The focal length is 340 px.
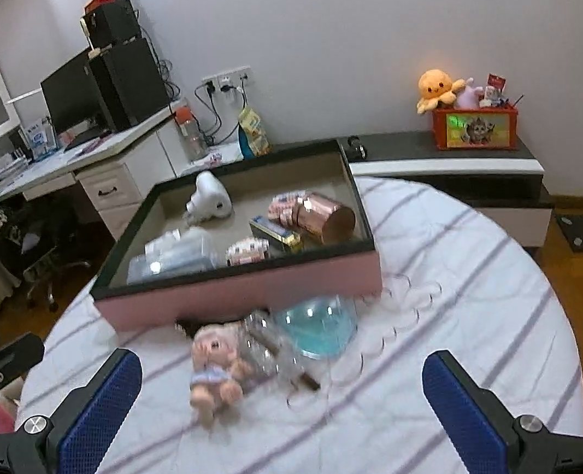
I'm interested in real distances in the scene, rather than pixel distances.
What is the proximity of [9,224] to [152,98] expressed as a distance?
3.545 ft

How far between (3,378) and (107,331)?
0.741 ft

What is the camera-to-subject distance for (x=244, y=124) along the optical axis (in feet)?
4.350

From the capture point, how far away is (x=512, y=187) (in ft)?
3.242

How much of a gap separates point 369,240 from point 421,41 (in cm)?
122.7

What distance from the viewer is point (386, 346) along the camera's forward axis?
0.239 meters

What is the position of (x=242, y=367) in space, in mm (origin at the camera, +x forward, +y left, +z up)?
(237, 36, -97)

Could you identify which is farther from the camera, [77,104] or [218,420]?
[77,104]

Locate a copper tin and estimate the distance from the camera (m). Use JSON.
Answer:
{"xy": [325, 217], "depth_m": 0.319}

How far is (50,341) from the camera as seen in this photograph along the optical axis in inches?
12.78

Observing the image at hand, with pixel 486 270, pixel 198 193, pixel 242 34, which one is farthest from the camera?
pixel 242 34

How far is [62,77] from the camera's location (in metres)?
1.334

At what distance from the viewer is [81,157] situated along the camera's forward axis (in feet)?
3.800

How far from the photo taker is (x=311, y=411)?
0.694 ft

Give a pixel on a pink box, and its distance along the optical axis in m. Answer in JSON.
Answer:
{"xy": [232, 299], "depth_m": 0.291}

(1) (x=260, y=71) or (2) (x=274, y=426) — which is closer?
(2) (x=274, y=426)

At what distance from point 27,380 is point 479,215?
0.555 metres

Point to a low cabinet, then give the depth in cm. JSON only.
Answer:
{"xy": [451, 173], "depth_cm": 102.2}

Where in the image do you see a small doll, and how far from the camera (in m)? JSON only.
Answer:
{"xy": [216, 364], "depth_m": 0.234}

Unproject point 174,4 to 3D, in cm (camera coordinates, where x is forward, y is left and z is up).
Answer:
(118.3, 51.1, 105.8)

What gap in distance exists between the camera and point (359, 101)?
1.324 meters
